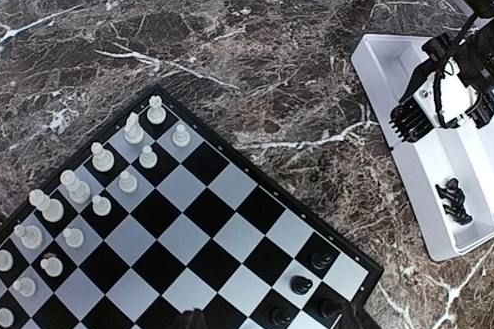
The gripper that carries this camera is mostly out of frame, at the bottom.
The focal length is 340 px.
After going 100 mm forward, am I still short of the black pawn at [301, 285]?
Yep

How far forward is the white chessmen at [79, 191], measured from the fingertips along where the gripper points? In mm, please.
151 mm

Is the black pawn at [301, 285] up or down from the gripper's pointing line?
Down

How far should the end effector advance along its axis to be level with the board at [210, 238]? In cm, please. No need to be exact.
15 cm

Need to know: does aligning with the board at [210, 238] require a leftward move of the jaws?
Yep

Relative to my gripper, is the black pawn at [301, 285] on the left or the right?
Right

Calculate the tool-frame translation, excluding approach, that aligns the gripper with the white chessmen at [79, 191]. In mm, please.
Left: 156 mm and down: 53 mm

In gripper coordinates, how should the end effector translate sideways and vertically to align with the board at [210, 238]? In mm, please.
Left: 48 mm and down: 96 mm

